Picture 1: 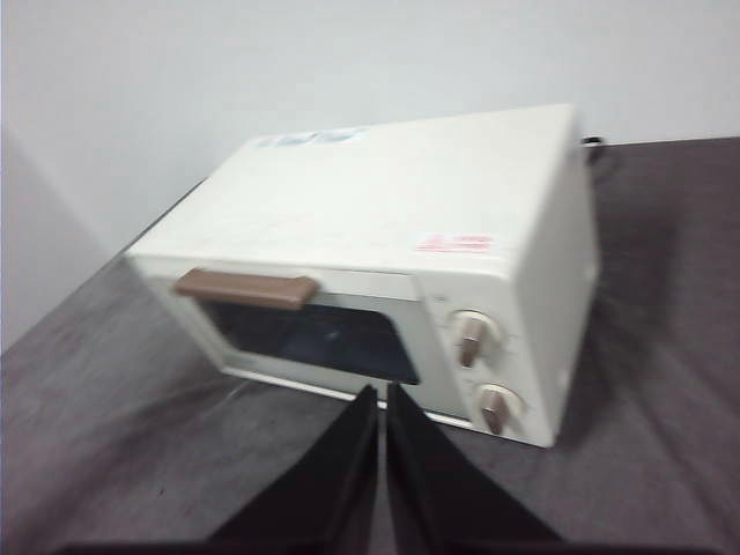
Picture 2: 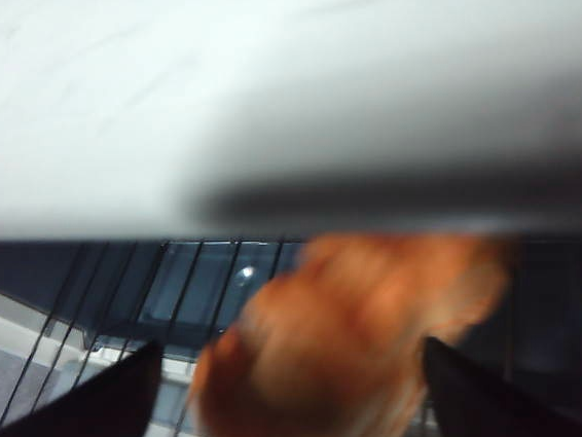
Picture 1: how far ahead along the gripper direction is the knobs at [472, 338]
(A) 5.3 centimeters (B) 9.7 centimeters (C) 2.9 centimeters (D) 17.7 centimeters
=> D
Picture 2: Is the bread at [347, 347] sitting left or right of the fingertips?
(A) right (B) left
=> A
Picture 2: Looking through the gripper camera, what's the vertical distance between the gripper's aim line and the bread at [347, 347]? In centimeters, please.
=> up: 0.7 centimeters
